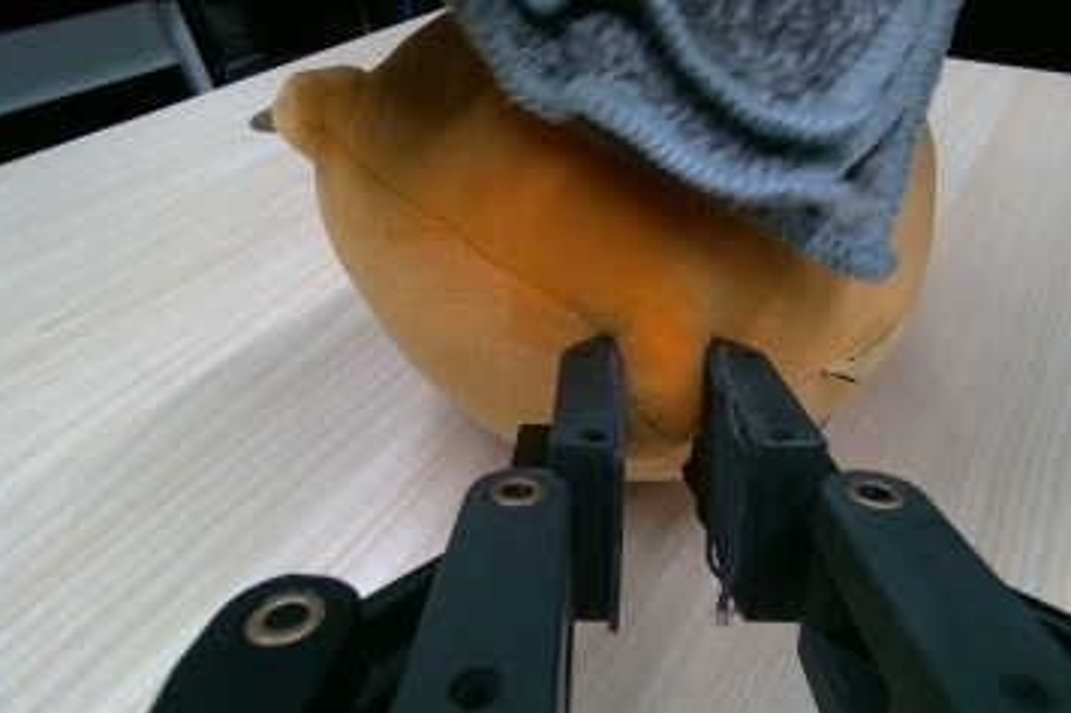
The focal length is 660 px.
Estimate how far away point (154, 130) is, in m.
0.356
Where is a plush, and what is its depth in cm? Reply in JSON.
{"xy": [524, 245], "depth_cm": 10.1}
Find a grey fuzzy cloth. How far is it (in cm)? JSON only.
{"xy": [762, 94], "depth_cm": 9.0}
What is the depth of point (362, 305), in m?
0.227
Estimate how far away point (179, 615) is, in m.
0.144
